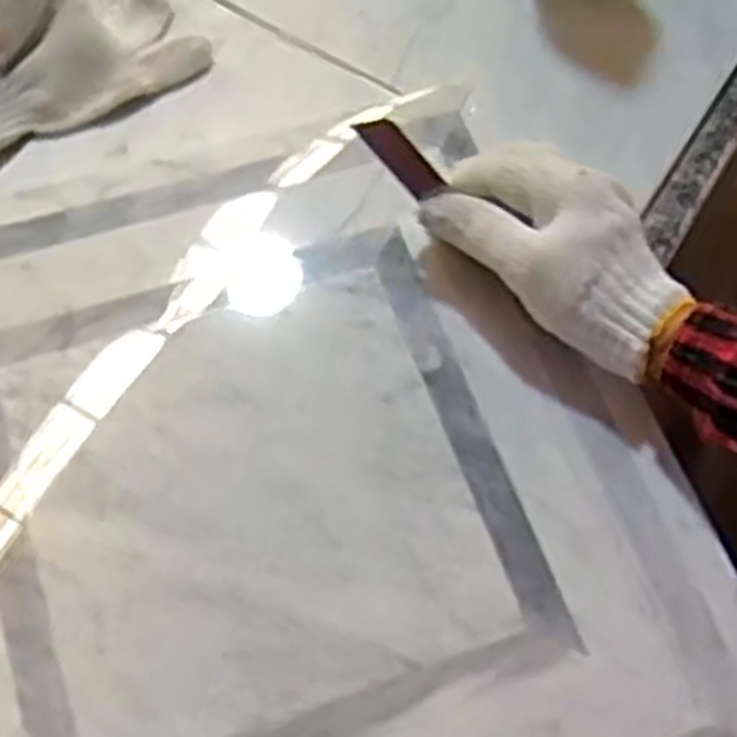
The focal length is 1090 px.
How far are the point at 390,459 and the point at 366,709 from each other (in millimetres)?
115

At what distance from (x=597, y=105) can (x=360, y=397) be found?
10.52 inches

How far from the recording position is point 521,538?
0.506 meters

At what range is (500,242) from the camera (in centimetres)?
52.1

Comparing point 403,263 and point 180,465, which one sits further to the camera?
point 403,263

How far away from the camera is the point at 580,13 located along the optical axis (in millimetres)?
658

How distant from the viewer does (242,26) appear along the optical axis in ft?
2.089

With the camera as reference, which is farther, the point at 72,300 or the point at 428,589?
the point at 72,300

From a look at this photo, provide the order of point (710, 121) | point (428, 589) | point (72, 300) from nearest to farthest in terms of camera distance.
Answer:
point (428, 589), point (72, 300), point (710, 121)

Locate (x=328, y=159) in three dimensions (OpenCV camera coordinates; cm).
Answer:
(-2.1, -11.0, 57.2)

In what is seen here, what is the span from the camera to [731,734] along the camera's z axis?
477 mm

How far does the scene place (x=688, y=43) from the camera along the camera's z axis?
2.176 ft

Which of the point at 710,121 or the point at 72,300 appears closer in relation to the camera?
the point at 72,300

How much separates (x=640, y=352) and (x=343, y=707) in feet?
0.670

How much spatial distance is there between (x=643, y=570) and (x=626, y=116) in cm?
30.3

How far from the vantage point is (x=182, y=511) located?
500 millimetres

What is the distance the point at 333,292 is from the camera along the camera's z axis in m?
0.556

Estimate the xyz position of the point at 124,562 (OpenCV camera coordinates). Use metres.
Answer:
(-0.109, 0.086, 0.485)

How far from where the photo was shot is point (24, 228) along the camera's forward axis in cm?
56.1

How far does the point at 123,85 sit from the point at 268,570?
0.948 feet

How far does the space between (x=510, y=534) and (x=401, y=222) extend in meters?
0.171

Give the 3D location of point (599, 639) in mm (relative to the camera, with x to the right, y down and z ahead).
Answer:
(100, 118, 487)

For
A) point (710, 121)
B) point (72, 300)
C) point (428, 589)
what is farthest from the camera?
point (710, 121)
